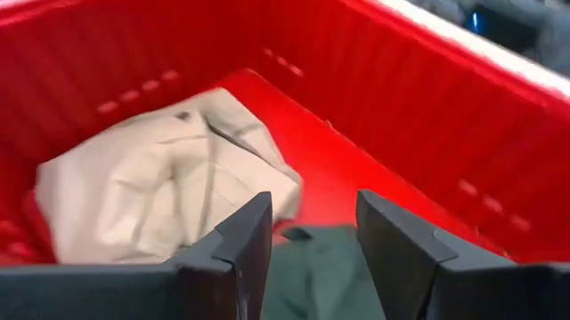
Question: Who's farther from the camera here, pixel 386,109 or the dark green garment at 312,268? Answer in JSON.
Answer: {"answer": "pixel 386,109"}

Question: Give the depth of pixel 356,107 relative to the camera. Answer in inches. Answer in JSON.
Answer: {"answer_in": 16.2}

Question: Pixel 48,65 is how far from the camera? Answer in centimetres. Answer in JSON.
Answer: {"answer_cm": 30.0}

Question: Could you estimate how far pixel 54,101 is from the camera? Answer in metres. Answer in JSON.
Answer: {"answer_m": 0.325}

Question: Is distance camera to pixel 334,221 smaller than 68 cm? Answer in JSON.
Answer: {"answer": true}

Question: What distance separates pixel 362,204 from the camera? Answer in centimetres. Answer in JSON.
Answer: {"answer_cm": 9.9}

